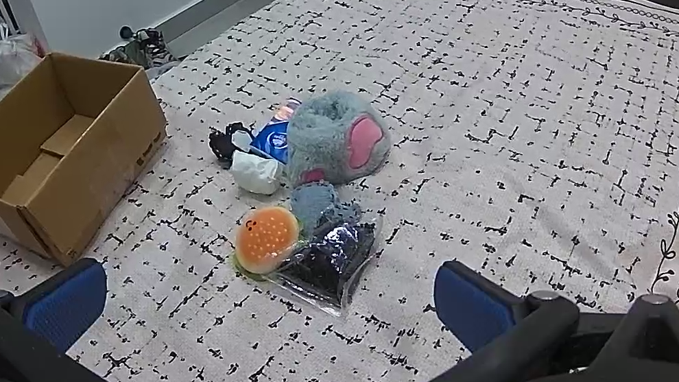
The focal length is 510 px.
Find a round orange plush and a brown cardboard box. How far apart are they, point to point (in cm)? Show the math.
Round orange plush: pixel (267, 237), depth ≈ 41.1 cm
Brown cardboard box: pixel (76, 101), depth ≈ 60.2 cm
Offset in the image plane ≈ 26.8 cm
Depth offset = 60.2 - 41.1 = 19.1 cm
Straight-line distance = √(offset in the image plane² + depth offset²) = √(26.8² + 19.1²) = 32.9 cm
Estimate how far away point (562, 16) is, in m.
0.62
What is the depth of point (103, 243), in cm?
47.8
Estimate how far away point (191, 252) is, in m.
0.45
